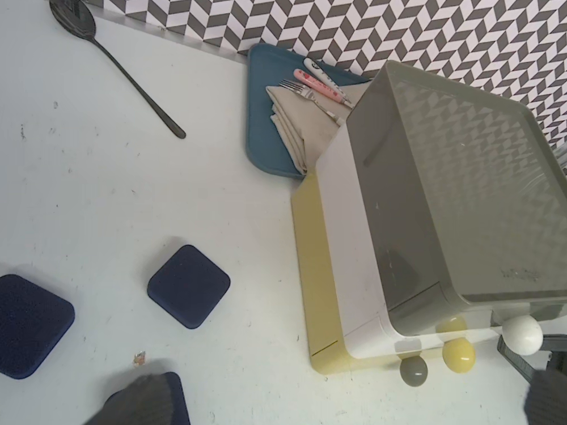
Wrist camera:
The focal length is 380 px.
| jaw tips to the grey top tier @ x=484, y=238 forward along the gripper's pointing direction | 170 mm |
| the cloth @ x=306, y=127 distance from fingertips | 426 mm |
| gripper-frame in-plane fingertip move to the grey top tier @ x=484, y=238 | 115 mm to the right, 85 mm down |
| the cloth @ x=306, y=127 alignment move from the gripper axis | 30 mm to the left, 97 mm down |
